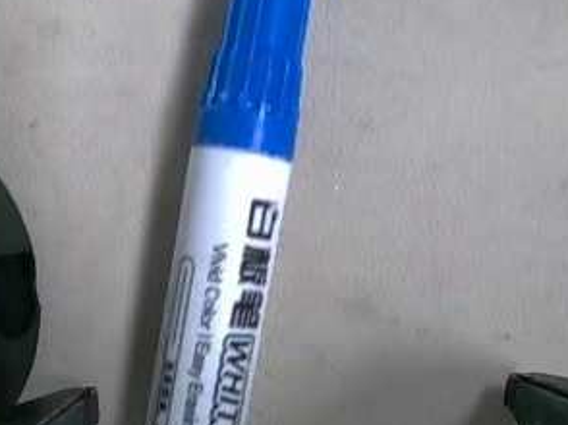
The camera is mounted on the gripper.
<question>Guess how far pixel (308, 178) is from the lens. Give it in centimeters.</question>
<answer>10.6 centimetres</answer>
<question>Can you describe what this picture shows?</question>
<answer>A whiteboard marker with a white body and a blue cap lies on a pale beige-grey surface, with dark objects partly visible at the edges.</answer>
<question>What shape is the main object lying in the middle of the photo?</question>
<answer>Long and cylindrical</answer>
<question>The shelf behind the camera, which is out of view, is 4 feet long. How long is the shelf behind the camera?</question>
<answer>4 feet</answer>
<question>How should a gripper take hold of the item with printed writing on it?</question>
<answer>Grip it across its narrow sides</answer>
